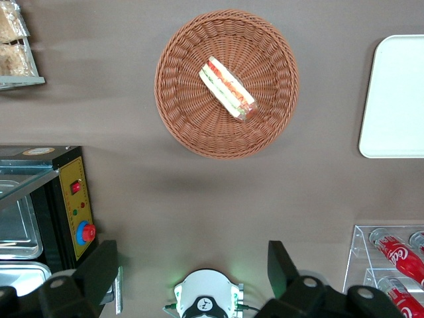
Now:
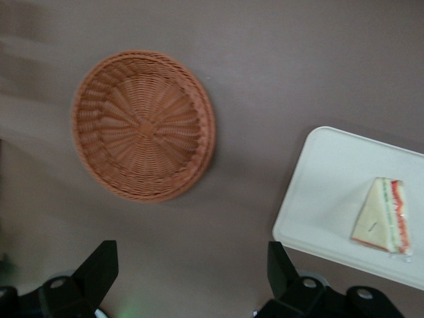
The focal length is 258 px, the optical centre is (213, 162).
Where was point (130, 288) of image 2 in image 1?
[239, 243]
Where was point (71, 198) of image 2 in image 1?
[164, 179]
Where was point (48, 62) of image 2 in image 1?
[109, 56]
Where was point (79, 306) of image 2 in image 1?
on the gripper
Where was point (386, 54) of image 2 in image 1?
out of view
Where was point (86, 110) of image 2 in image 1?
[165, 89]
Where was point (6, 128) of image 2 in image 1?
[84, 133]
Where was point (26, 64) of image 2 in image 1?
[89, 64]
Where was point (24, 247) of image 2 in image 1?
[131, 238]
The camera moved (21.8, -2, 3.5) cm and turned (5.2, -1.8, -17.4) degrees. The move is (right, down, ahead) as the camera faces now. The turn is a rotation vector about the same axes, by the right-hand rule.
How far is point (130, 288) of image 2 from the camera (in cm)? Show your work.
In image 1: (239, 243)
Lens distortion: small
With the camera's turn undone = (239, 243) rotated by (-5.2, 1.8, 17.4) degrees = (218, 275)
Disparity in x = 218 - 130 = 88 px
Pixels from centre = 218 - 213 = 5 px
Depth = (focal length * move right - pixels from centre * move ahead) / disparity = (258 * 21.8 - 5 * 3.5) / 88 = (5624.4 - 17.5) / 88 = 5606.9 / 88 = 63.7 cm
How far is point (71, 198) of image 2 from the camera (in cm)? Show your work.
In image 1: (164, 179)
Lens distortion: small
With the camera's turn undone = (164, 179) rotated by (-5.2, 1.8, 17.4) degrees = (166, 188)
Disparity in x = 166 - 71 = 95 px
Pixels from centre = 166 - 213 = -47 px
Depth = (focal length * move right - pixels from centre * move ahead) / disparity = (258 * 21.8 - (-47) * 3.5) / 95 = (5624.4 - (-164.5)) / 95 = 5788.9 / 95 = 60.9 cm
